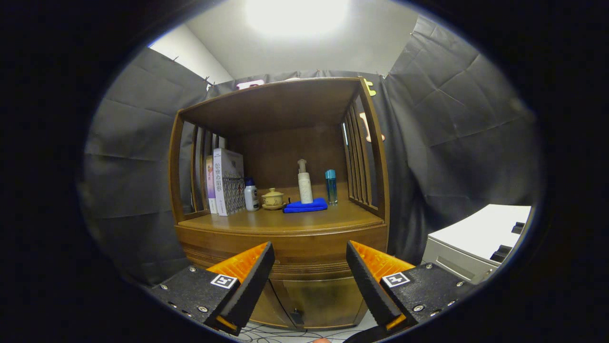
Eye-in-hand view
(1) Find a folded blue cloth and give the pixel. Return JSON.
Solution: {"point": [301, 207]}
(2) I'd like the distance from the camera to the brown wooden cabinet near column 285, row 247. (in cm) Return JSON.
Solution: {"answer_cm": 28.5}
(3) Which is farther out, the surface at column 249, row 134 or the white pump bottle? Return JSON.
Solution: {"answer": "surface at column 249, row 134"}
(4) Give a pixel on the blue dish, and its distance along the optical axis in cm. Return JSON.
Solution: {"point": null, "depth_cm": null}
